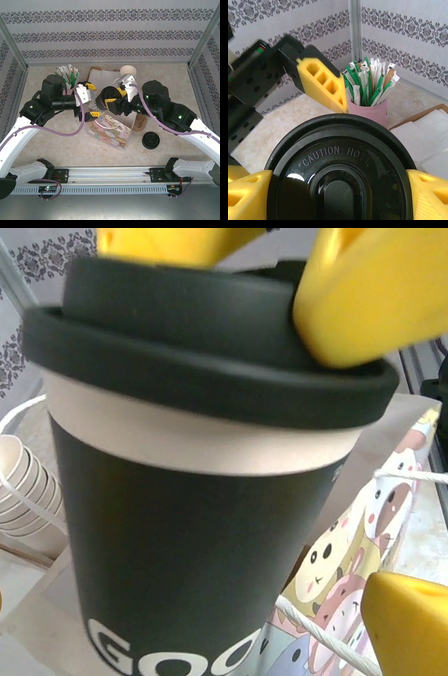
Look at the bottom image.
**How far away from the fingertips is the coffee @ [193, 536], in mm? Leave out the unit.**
30

